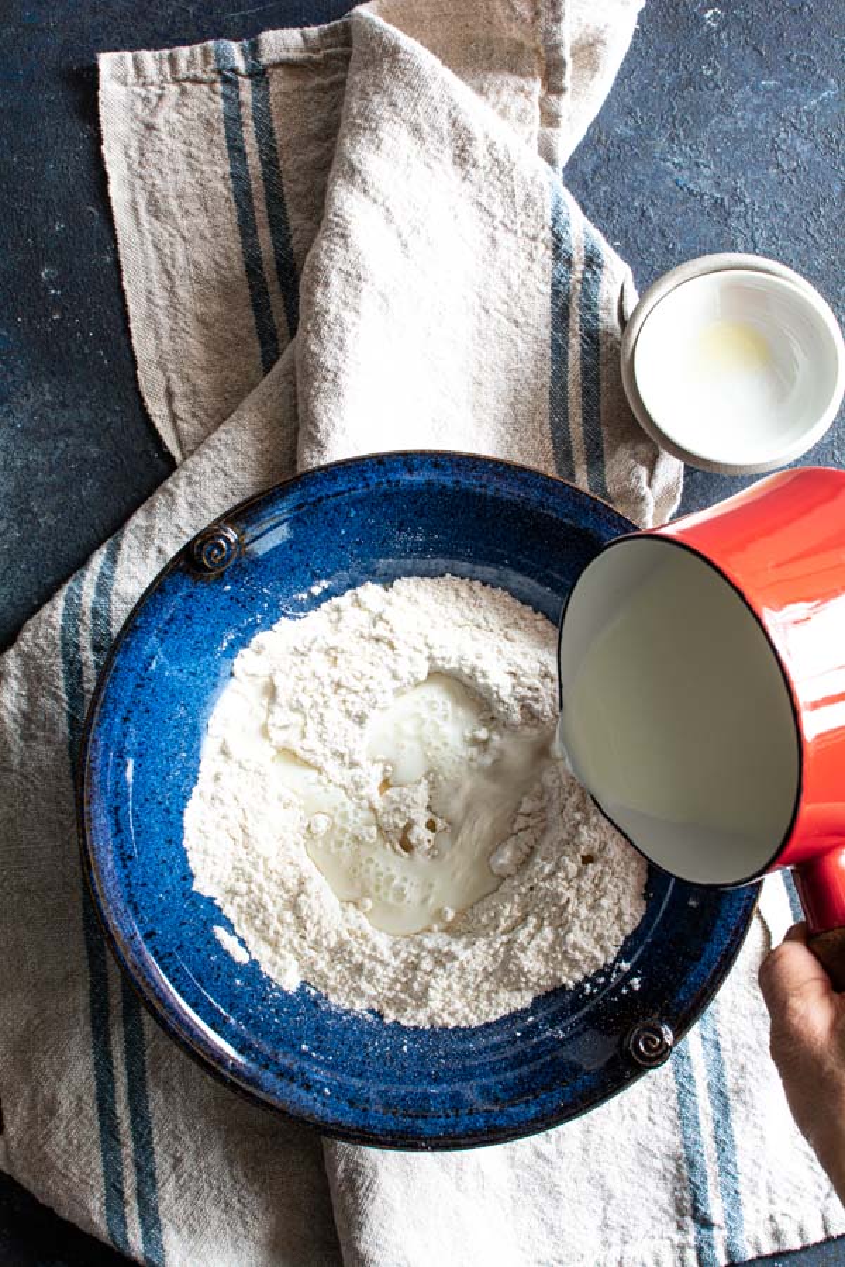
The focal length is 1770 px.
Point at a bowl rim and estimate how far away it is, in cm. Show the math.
Location: (188, 1035)
Edge pixels: (176, 551), (480, 1142)
Apparent size = √((480 − 176)² + (1142 − 551)²) = 665 px
Real size ≈ 29.0 cm
Distance from the camera = focal length × real size ÷ apparent size = 1770 × 29.0 ÷ 665 = 77.2 cm
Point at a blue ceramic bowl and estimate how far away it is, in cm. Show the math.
Location: (165, 769)
Edge pixels: (261, 499), (464, 1146)
Apparent size = √((464 − 261)² + (1146 − 499)²) = 678 px
Real size ≈ 30.5 cm
Distance from the camera = focal length × real size ÷ apparent size = 1770 × 30.5 ÷ 678 = 79.6 cm
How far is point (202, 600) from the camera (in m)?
0.806
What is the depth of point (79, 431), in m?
0.898
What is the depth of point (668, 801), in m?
0.741
